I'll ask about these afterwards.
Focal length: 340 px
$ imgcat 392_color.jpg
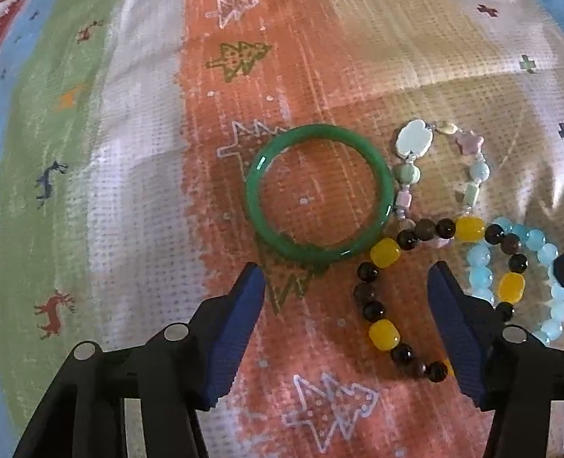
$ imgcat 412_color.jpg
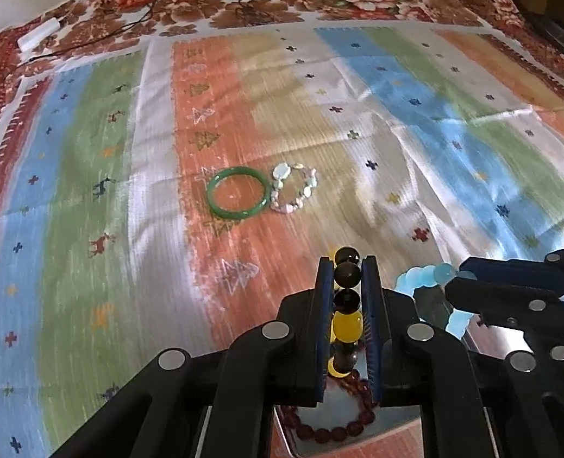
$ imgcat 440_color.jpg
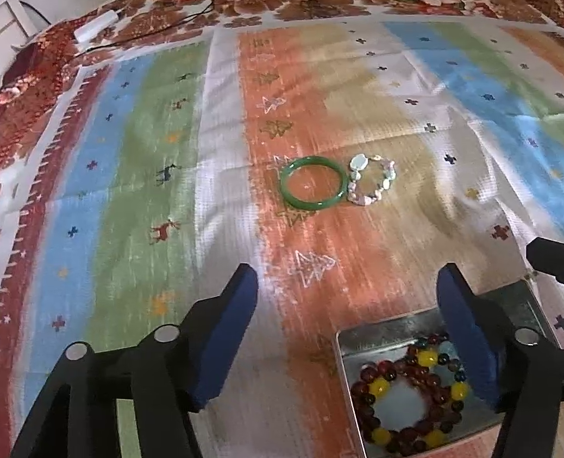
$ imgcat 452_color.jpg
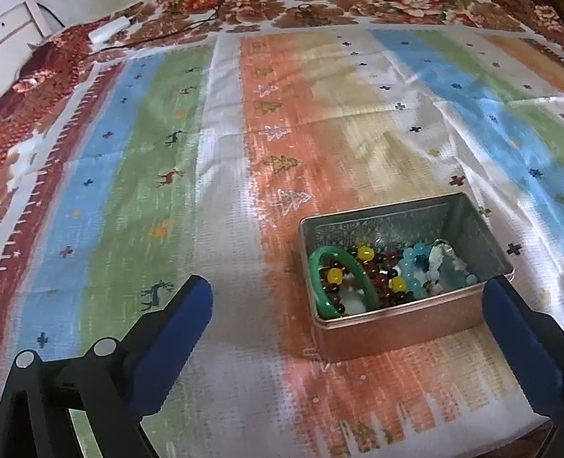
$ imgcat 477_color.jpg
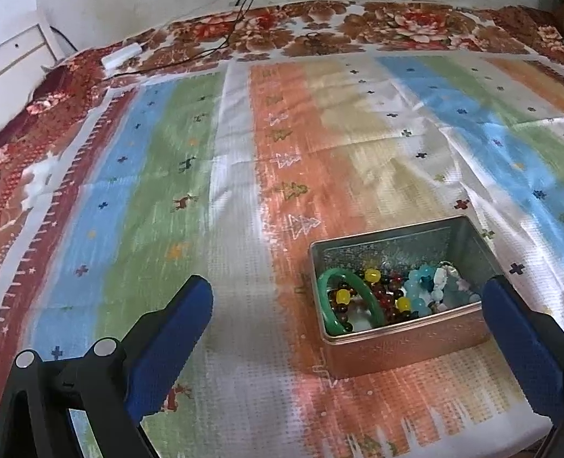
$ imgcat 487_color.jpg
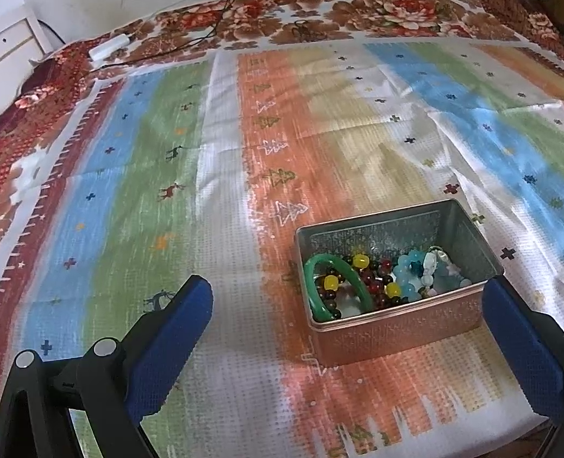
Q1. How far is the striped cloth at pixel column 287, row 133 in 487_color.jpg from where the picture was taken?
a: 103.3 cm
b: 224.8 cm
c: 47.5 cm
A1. c

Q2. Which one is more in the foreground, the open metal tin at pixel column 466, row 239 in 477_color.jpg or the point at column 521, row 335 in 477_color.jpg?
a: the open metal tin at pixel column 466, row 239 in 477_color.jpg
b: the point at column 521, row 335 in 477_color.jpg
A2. b

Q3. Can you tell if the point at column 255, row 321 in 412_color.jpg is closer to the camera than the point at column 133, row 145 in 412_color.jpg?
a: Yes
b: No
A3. a

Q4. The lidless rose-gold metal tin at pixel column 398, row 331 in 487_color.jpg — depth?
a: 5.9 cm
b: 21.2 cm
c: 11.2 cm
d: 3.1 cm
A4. b

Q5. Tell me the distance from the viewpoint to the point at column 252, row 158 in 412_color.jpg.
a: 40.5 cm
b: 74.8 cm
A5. a

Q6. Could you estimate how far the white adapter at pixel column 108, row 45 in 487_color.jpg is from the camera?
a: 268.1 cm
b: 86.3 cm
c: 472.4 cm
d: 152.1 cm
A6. b

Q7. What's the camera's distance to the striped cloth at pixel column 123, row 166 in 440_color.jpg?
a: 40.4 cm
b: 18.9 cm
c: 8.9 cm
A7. a

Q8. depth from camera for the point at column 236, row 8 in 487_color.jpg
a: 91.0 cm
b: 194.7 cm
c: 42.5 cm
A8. a

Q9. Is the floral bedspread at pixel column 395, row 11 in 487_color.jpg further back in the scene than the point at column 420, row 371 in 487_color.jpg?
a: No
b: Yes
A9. b

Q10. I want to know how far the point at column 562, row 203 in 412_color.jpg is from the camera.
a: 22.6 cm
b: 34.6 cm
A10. b

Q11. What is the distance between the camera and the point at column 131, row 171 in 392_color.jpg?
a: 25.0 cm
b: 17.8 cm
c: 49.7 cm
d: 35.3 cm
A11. b

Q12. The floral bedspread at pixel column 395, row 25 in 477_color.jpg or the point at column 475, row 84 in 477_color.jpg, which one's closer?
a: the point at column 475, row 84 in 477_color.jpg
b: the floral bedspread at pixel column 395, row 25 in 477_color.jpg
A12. a

